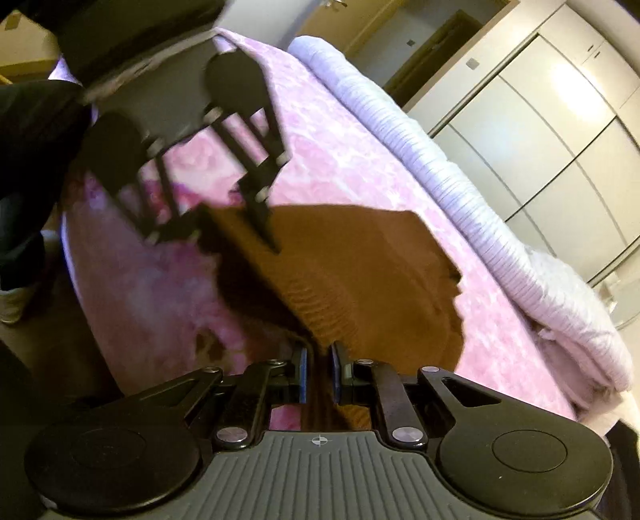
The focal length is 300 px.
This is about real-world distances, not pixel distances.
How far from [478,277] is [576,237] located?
1.649 metres

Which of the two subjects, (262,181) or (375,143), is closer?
(262,181)

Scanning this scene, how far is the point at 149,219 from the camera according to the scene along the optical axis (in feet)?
0.463

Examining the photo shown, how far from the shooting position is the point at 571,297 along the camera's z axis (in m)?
0.682

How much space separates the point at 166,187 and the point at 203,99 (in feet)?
0.185

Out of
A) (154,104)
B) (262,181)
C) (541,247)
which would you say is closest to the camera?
(154,104)

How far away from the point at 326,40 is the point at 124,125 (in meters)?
2.290

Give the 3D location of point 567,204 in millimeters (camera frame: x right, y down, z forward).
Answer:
(1679, -499, 1503)

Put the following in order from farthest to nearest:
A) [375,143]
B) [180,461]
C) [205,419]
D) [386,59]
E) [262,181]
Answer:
[386,59] > [375,143] > [262,181] > [205,419] > [180,461]

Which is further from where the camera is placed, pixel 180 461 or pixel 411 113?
pixel 411 113

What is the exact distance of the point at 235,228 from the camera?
185 mm

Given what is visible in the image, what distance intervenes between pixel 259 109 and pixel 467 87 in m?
2.246

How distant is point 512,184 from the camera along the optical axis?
5.616 ft

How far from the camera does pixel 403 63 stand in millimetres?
2522

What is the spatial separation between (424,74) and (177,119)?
130.92 inches

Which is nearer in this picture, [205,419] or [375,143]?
[205,419]

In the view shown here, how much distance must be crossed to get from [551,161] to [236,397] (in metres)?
2.291

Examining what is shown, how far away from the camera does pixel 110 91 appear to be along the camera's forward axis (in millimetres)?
104

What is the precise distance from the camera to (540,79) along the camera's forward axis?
1.338m

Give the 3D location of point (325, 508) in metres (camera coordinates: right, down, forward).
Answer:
(0.000, 0.037, 0.037)

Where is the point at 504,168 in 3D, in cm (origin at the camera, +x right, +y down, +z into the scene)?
(126.3, -75.9, 171.2)

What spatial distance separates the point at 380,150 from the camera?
0.799 meters

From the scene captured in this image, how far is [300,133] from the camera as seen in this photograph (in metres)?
0.488
